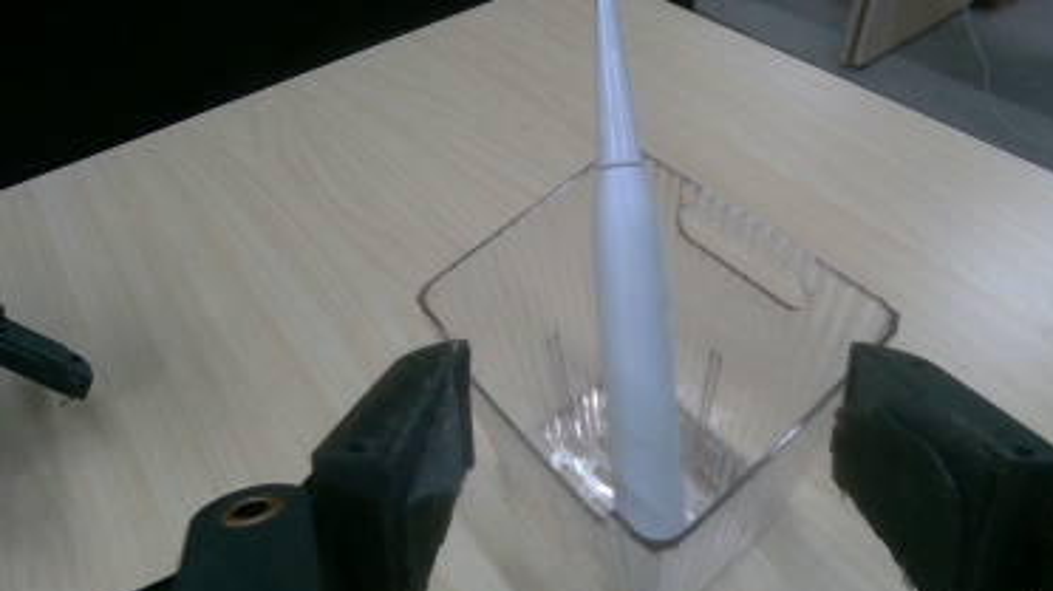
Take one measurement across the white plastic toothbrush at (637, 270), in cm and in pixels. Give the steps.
Real size ~ 2.2 cm
Edge pixels: (596, 274), (664, 268)
Size in the image = sqrt((664 - 596)**2 + (274 - 268)**2) = 68 px
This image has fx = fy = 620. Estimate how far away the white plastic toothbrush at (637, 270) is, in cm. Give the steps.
Depth = focal length * real size / size in the image = 620 * 2.2 / 68 = 20.1 cm
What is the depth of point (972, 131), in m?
1.448
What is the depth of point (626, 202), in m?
0.193
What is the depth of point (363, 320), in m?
0.323
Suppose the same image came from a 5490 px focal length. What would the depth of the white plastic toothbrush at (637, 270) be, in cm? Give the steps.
Depth = focal length * real size / size in the image = 5490 * 2.2 / 68 = 177.6 cm
